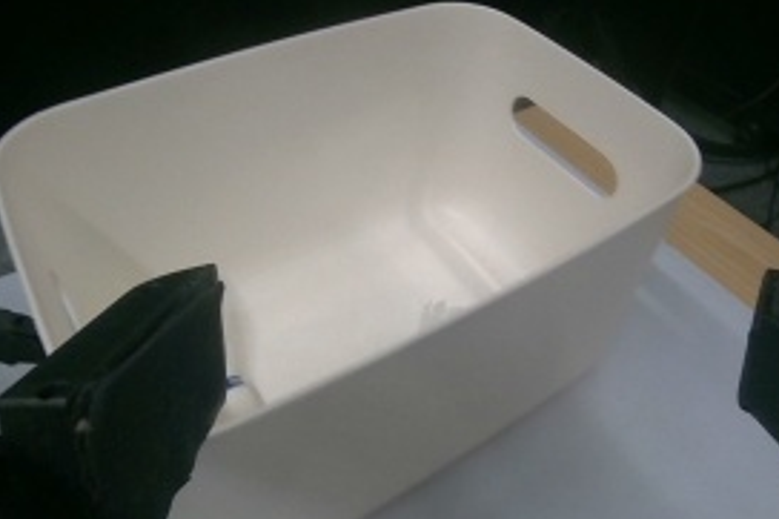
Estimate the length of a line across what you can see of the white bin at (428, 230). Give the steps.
Actual size ≈ 22.2 cm
Edge pixels: (250, 50), (488, 438)
Size in pixels = √((488 − 250)² + (438 − 50)²) = 455 px
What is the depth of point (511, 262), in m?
0.401
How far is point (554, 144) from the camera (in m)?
0.531
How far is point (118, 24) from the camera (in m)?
1.104
